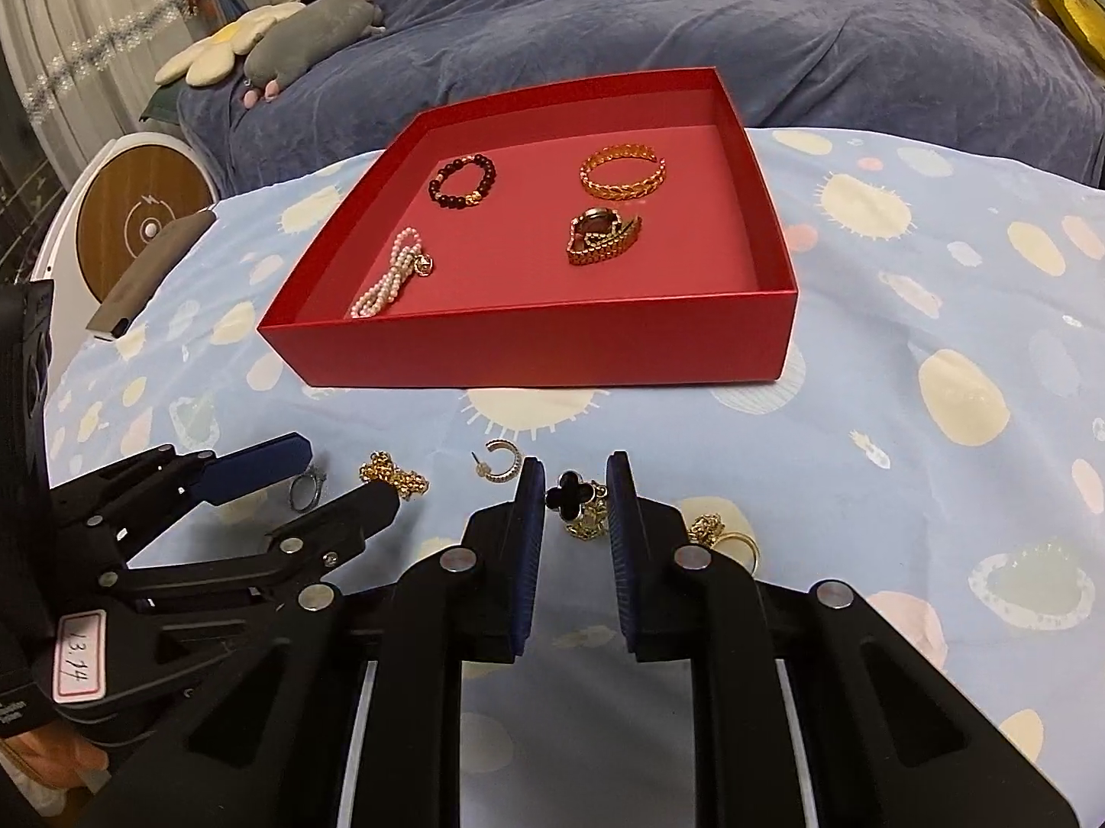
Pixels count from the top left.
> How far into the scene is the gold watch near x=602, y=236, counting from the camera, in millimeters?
242
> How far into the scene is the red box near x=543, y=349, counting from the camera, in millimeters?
178
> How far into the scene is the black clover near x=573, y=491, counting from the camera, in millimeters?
127
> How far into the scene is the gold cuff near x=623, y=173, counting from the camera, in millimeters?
298
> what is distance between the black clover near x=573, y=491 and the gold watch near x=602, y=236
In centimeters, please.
15.2
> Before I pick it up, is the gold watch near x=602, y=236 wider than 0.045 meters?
no
